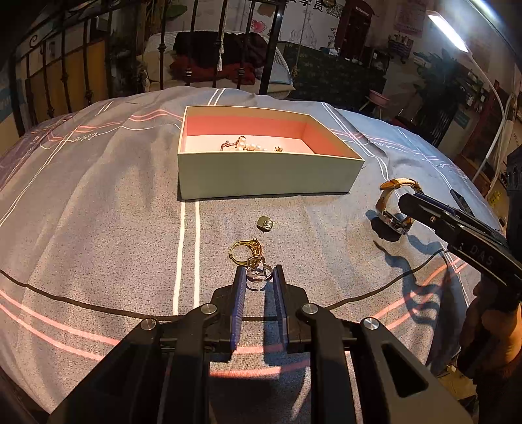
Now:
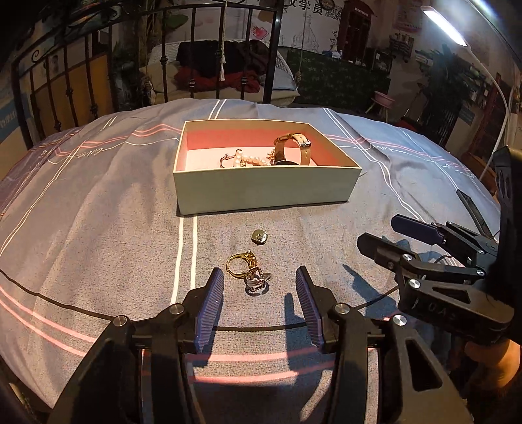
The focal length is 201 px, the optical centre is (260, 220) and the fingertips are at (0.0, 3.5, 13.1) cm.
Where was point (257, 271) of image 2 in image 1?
[261, 259]
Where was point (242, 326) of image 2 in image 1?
[252, 315]
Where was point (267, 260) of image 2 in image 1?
[274, 248]
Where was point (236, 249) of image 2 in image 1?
[241, 236]
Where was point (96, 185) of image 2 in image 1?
[91, 168]
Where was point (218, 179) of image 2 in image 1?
[224, 162]
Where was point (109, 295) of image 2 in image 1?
[106, 285]
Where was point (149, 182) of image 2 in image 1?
[147, 166]
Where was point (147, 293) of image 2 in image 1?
[148, 281]
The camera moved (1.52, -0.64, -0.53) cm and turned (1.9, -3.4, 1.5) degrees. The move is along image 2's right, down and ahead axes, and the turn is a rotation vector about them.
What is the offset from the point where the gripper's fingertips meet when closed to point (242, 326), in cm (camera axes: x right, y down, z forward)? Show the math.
In image 1: (252, 315)
Lens distortion: significant, but it mostly cancels in the depth
Without the rotation = (252, 315) rotated by (-1.9, 3.4, -1.5) degrees = (267, 323)
Parallax in x = 267 − 242 = 25 px
Pixels from centre = 267 − 260 = 7 px
Depth = (focal length × move right − pixels from centre × move ahead) / parallax = (201 × 1.52 − 7 × (-0.53)) / 25 = (305.52 − (-3.71)) / 25 = 309.23 / 25 = 12.4 cm
Right of the camera ≈ -1.2 cm
Down from the camera ≈ 7.3 cm
From the fingertips = (right, down, depth) − fingertips = (-1.2, 7.3, 12.4) − (0.0, 3.5, 13.1) = (-1.2, 3.8, -0.7) cm
If I closed now, would that point be between the fingertips? no
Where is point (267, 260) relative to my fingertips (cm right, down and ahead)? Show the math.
In image 1: (274, 248)
Lens distortion: small
Without the rotation = (274, 248) rotated by (-1.9, 3.4, -1.5) degrees = (287, 254)
Parallax in x = 287 − 267 = 20 px
Pixels from centre = 287 − 260 = 27 px
Depth = (focal length × move right − pixels from centre × move ahead) / parallax = (201 × 1.52 − 27 × (-0.53)) / 20 = (305.52 − (-14.31)) / 20 = 319.83 / 20 = 16.0 cm
Right of the camera = (x − centre x) × depth / focal length = (267 − 260) × 16.0 / 201 = 0.6 cm
Down from the camera = (y − centre y) × depth / focal length = (260 − 220) × 16.0 / 201 = 3.2 cm
From the fingertips = (right, down, depth) − fingertips = (0.6, 3.2, 16.0) − (0.0, 3.5, 13.1) = (0.6, -0.3, 2.9) cm
If I closed now, would that point be between the fingertips? no
